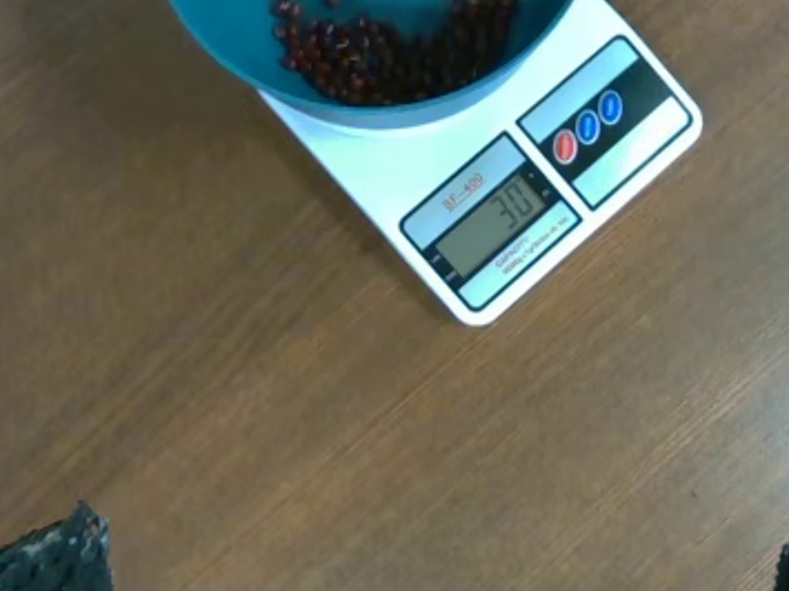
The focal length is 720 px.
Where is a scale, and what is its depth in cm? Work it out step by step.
Location: (490, 187)
Edge pixels: (369, 216), (610, 6)
Span in the image = √((610 - 369)² + (216 - 6)²) = 320 px
True span ≈ 15.3 cm
Depth = focal length · true span / span in the image = 720 · 15.3 / 320 = 34.4 cm
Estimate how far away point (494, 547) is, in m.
0.34
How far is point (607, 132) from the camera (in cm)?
34.0
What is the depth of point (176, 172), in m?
0.36
